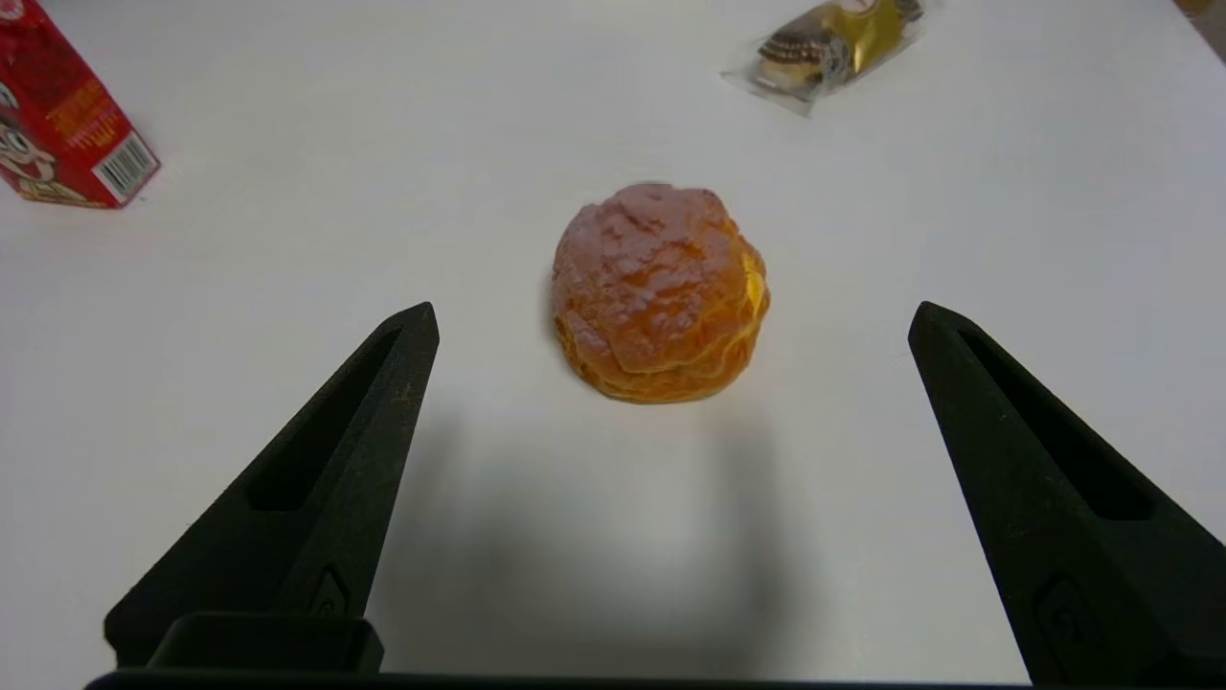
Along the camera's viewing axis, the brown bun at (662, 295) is 181 millimetres out.
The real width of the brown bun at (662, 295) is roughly 70 millimetres.
